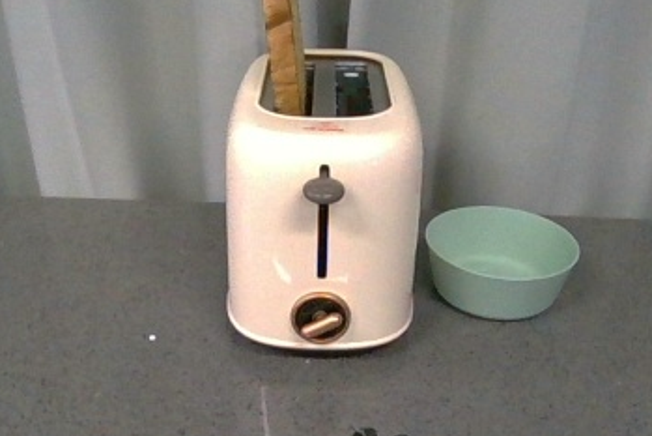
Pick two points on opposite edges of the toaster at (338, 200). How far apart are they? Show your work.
Physical size ≈ 12.2 cm
Opposite edges: (226, 200), (419, 200)
Size in pixels = 419 − 226 = 193 px
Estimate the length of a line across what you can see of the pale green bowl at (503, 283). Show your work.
Physical size ≈ 11.6 cm
Opposite edges: (430, 262), (574, 262)
Size in pixels = 574 − 430 = 144 px
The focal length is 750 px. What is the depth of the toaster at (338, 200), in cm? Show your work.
Distance from the camera = focal length × physical size / size in pixels = 750 × 12.2 / 193 = 47.4 cm
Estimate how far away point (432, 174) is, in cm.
72.3
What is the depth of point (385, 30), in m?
0.64
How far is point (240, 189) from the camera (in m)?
0.47
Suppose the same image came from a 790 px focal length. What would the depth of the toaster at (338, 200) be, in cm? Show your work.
Distance from the camera = focal length × physical size / size in pixels = 790 × 12.2 / 193 = 49.9 cm
